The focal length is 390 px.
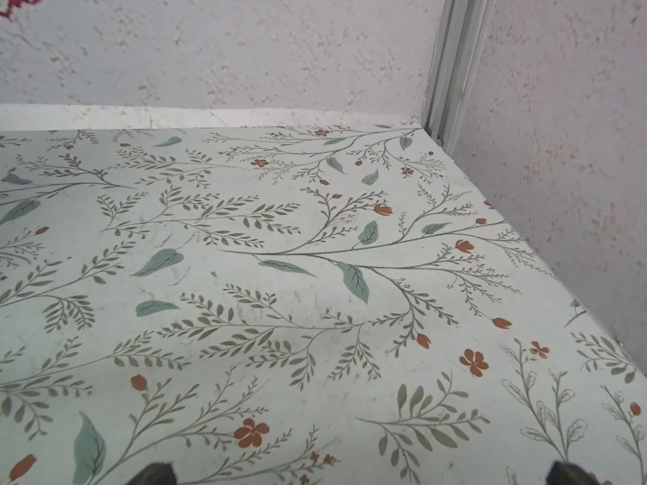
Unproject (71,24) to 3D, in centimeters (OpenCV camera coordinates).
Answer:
(-23.1, -18.9, 40.1)

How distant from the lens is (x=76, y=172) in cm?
34.7

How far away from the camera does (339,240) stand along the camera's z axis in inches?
11.69

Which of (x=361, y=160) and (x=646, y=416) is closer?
(x=646, y=416)

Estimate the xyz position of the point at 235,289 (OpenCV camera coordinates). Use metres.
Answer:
(-0.054, 0.028, 0.253)

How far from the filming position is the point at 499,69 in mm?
408

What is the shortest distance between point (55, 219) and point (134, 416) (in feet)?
0.574

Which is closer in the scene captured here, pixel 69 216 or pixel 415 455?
pixel 415 455

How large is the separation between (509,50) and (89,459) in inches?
17.93

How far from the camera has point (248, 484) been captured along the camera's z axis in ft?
0.544

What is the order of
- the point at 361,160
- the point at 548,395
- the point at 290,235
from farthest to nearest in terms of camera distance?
the point at 361,160 → the point at 290,235 → the point at 548,395

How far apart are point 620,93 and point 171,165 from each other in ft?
1.219

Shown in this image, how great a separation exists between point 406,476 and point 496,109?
37.6cm

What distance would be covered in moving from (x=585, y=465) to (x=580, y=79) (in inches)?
11.17

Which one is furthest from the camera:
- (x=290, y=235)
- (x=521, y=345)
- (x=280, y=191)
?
(x=280, y=191)

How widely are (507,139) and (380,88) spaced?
17.2 cm

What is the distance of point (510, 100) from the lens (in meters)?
0.395

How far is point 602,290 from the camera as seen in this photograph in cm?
29.8

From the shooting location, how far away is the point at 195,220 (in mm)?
306

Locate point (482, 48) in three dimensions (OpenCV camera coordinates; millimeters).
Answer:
(182, -204, 431)

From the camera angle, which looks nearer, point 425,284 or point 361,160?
point 425,284

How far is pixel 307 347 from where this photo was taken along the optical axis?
0.724 feet

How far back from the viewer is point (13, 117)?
16.90 inches
